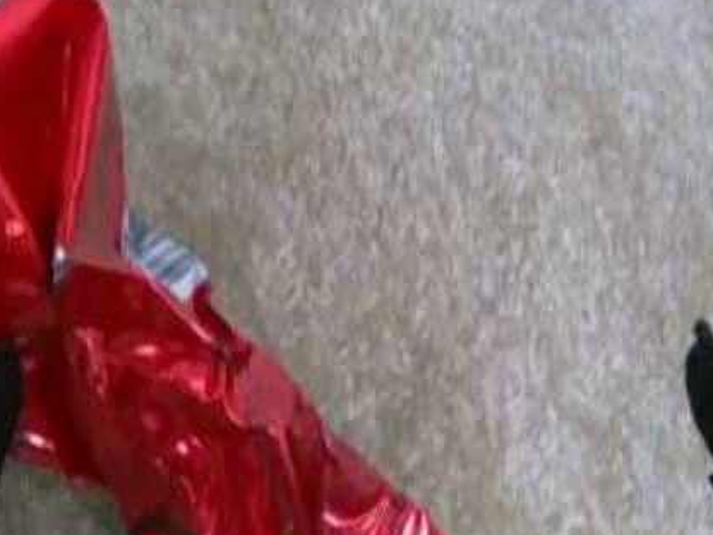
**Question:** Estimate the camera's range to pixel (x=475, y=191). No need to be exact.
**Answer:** roughly 25 centimetres

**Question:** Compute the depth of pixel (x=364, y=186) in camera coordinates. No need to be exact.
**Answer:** roughly 22 centimetres

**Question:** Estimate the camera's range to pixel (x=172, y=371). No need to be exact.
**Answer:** roughly 13 centimetres

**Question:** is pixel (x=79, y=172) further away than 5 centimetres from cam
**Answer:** yes

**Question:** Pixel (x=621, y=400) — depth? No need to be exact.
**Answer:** roughly 27 centimetres

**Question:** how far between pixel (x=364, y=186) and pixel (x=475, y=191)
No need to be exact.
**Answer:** roughly 4 centimetres

